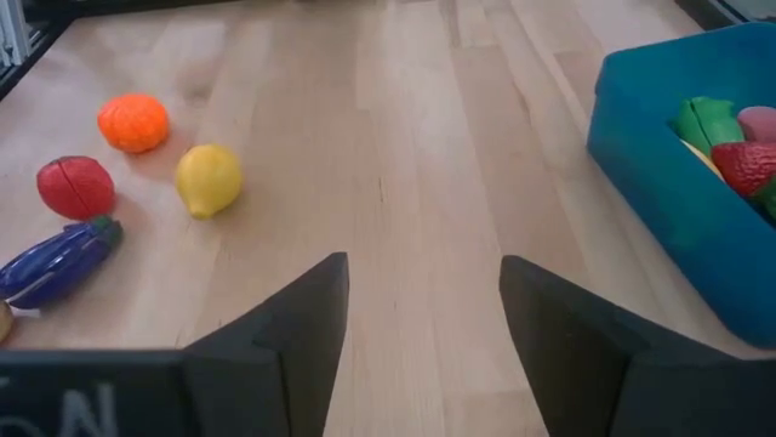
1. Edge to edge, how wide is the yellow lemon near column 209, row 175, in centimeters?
4.6 cm
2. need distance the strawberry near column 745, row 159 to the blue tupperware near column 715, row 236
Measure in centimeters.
5.5 cm
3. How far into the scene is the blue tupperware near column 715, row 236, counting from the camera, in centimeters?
20.5 cm
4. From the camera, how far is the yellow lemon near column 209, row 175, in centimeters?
26.7 cm
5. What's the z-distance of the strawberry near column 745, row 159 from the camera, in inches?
8.8 in
